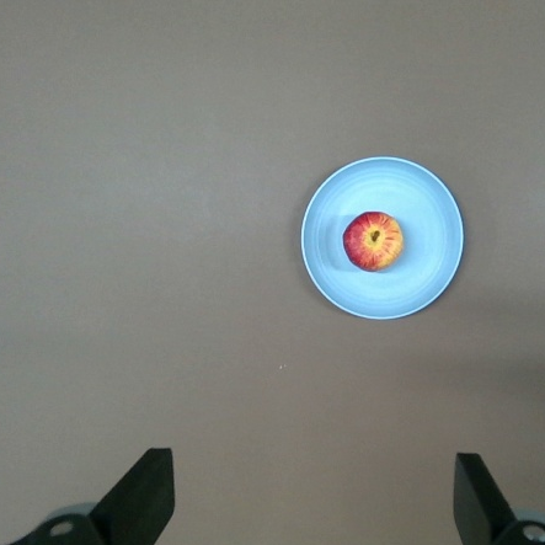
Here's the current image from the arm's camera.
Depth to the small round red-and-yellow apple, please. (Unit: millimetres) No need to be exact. roughly 550 mm
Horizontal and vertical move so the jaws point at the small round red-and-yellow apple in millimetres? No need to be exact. 41 mm right and 101 mm up
